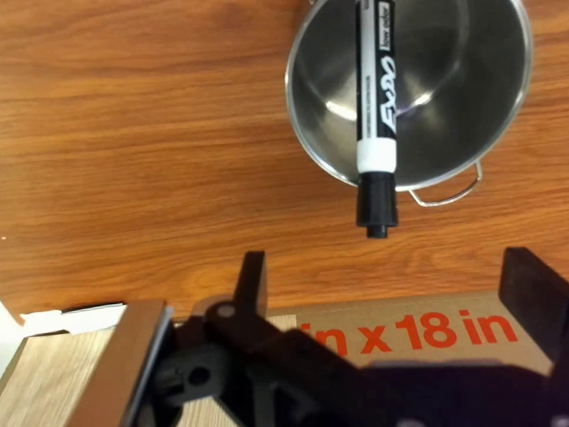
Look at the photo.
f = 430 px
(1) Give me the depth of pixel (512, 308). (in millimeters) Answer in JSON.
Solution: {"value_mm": 149}
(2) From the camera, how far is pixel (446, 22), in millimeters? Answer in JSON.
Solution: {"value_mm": 192}
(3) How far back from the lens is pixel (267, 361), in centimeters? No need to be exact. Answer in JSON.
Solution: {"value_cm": 9}
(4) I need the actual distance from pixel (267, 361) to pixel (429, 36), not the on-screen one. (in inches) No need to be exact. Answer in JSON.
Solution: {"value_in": 7}
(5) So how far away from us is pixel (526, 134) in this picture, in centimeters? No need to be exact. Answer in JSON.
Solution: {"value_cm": 25}
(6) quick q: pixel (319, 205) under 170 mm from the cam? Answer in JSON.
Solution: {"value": false}
